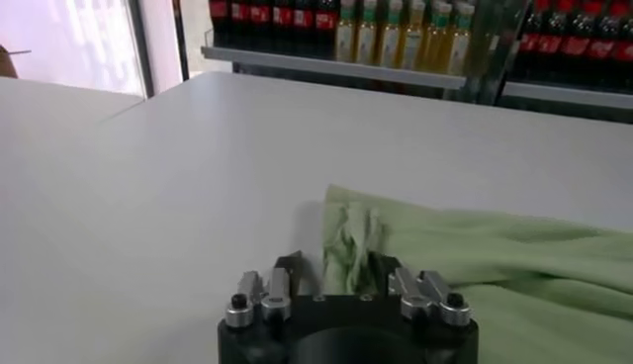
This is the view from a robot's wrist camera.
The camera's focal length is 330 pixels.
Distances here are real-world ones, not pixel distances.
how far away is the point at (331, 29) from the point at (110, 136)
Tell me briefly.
Around 33.0 inches.
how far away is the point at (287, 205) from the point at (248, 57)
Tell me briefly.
Around 37.0 inches.
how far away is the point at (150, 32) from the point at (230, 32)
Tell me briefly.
Around 36.6 inches.
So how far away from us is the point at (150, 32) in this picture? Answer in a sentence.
It's about 68.1 inches away.
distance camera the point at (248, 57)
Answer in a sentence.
It's about 43.3 inches away.
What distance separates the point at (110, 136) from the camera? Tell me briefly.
Depth: 15.1 inches.
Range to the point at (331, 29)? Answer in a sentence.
It's about 40.7 inches away.
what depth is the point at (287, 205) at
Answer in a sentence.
Its depth is about 12.0 inches.
